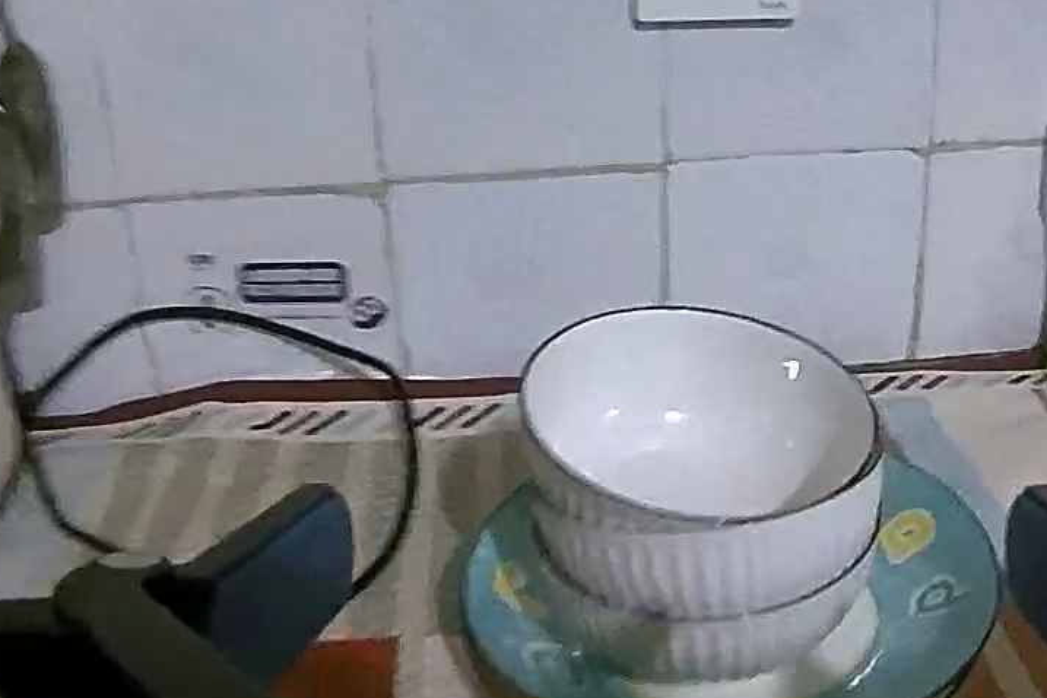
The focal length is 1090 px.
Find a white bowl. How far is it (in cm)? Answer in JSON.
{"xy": [635, 643], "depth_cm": 33.9}
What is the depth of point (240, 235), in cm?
58.2
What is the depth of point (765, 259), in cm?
62.9
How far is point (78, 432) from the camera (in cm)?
56.7
